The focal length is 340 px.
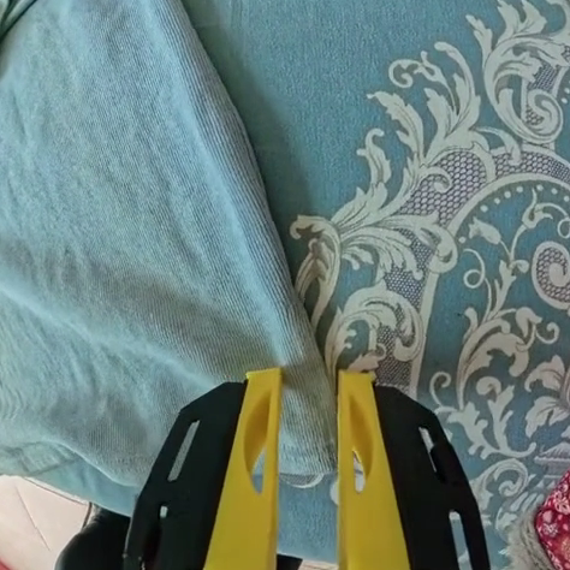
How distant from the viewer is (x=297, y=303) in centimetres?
23.3

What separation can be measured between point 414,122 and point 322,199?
0.081 metres

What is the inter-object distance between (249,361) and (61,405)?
0.700 feet

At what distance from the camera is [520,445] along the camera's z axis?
0.204m

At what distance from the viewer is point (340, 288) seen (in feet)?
0.764

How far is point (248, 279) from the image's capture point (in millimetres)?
237

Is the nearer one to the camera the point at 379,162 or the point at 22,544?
the point at 379,162

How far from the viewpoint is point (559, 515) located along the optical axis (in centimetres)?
14.5

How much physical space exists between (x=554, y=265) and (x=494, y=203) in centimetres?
6.1

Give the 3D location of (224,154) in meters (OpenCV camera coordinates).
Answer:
(-0.041, -0.089, 0.226)

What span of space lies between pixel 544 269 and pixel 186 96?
0.275 metres

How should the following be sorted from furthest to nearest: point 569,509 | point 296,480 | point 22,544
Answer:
point 22,544 > point 296,480 > point 569,509

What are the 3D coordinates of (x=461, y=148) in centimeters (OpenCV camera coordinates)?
(11.2, -9.7, 20.4)

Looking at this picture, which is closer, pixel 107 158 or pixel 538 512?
pixel 538 512

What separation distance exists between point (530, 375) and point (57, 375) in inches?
16.80

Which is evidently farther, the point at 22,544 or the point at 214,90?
the point at 22,544

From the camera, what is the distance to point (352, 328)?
0.766 ft

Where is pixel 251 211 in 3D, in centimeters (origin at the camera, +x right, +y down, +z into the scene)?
(-2.2, -5.0, 22.8)

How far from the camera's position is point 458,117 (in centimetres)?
20.1

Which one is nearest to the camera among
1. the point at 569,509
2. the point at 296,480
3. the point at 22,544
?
the point at 569,509

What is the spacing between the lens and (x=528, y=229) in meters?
0.196

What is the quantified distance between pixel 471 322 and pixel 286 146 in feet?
0.575

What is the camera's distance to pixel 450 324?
215mm
